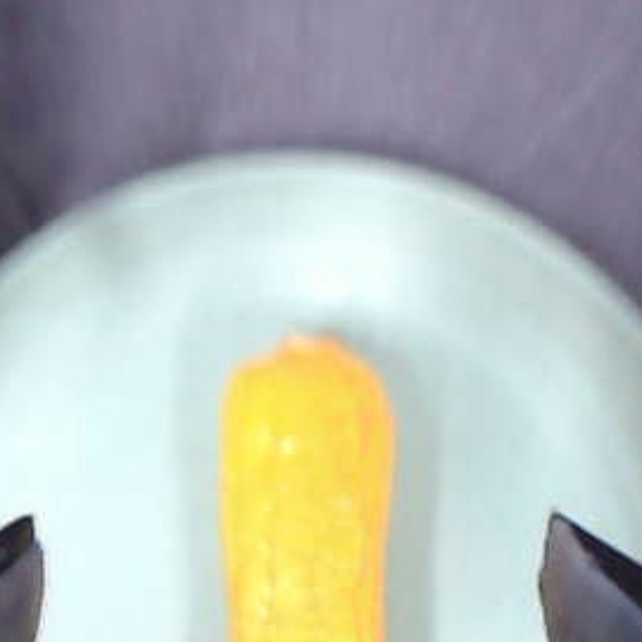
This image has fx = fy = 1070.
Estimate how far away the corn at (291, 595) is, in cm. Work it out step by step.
Real size ≈ 3.4 cm
Opposite edges: (224, 595), (384, 595)
Apparent size = 384 - 224 = 160 px
Depth = focal length × real size / apparent size = 1070 × 3.4 / 160 = 22.7 cm
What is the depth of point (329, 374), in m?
0.233
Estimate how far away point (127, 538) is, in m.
0.262
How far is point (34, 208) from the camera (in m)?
0.287
